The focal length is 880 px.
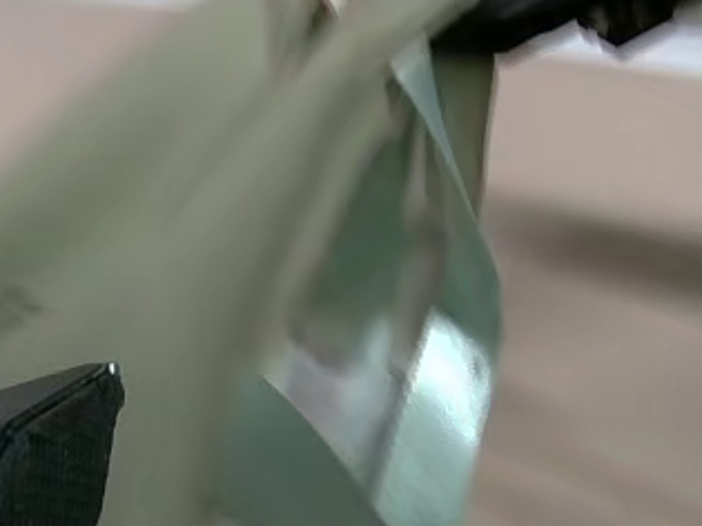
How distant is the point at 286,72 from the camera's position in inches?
8.84

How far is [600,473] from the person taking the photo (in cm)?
32.0

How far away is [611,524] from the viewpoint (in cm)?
30.1

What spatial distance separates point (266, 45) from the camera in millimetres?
237
